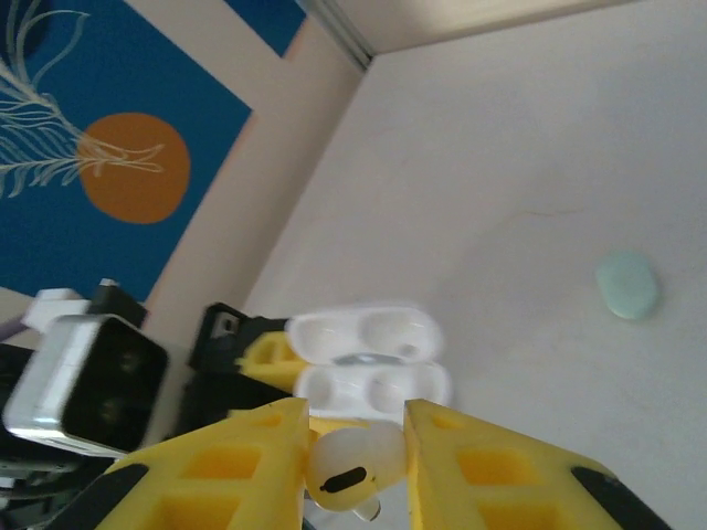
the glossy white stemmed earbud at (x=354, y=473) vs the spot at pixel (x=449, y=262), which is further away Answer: the spot at pixel (x=449, y=262)
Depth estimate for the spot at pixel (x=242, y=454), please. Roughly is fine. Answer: 7cm
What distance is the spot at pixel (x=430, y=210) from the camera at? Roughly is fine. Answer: 57cm
